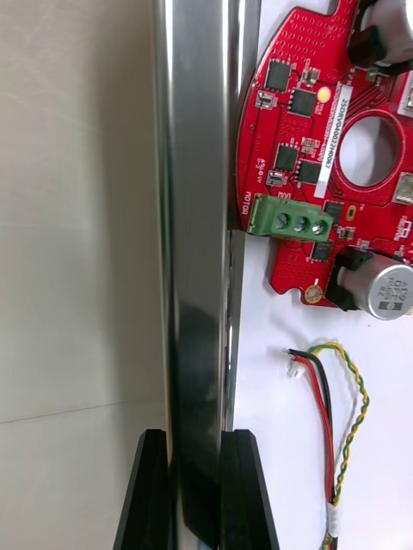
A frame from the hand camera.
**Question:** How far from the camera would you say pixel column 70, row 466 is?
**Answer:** 13.5 cm

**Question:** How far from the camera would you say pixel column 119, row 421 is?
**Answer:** 13.3 cm

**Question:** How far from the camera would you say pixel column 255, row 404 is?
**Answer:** 15.1 cm

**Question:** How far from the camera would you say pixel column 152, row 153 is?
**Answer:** 10.4 cm

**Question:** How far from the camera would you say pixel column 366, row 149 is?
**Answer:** 11.8 cm

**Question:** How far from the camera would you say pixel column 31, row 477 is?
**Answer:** 13.2 cm

